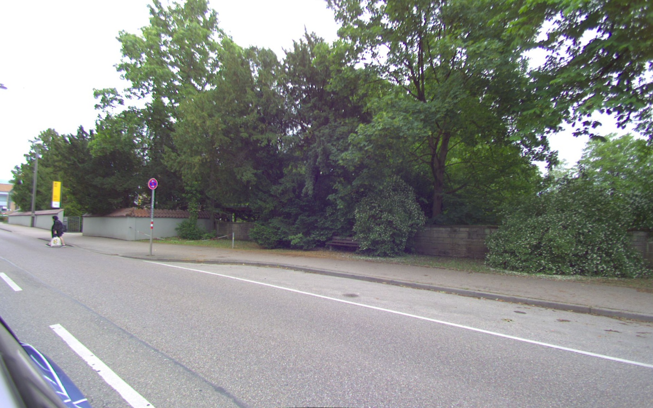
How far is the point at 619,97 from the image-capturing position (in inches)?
273

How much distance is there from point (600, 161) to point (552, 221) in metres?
51.1

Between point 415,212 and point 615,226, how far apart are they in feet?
19.4

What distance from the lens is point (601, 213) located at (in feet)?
31.8

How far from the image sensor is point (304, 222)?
1592 centimetres

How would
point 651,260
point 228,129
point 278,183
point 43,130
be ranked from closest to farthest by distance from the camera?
point 651,260 < point 228,129 < point 278,183 < point 43,130

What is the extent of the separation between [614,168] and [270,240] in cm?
5517

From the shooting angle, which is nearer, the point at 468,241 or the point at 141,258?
the point at 141,258

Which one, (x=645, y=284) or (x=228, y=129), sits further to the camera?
(x=228, y=129)

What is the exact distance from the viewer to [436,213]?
601 inches

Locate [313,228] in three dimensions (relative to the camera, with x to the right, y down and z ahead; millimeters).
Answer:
(-370, 1190, 16175)

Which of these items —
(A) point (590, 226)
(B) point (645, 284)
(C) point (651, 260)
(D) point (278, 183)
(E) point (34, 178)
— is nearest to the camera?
(B) point (645, 284)

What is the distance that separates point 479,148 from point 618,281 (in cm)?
1063

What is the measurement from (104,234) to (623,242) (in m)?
27.0

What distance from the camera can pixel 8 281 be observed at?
7.18m

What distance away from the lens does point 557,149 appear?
14.4m

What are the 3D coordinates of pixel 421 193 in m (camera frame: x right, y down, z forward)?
(4.70, -0.42, 15.97)

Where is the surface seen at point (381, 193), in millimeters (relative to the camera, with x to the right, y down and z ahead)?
(2500, -394, 14165)

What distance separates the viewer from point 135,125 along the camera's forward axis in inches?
780

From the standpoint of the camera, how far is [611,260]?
940 centimetres

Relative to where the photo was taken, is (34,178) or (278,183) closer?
(278,183)

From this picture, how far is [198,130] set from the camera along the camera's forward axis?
1404cm

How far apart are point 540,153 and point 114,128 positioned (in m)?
22.2
